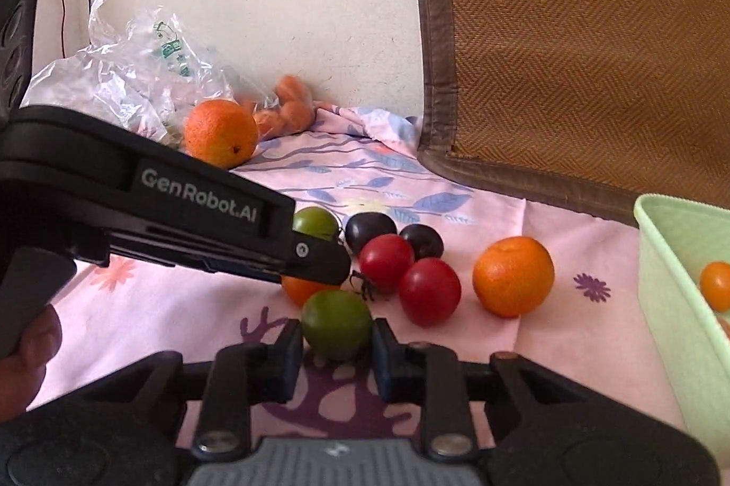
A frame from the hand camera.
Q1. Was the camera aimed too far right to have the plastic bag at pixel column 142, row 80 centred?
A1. Yes.

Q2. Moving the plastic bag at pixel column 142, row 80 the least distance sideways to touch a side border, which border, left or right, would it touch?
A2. Left.

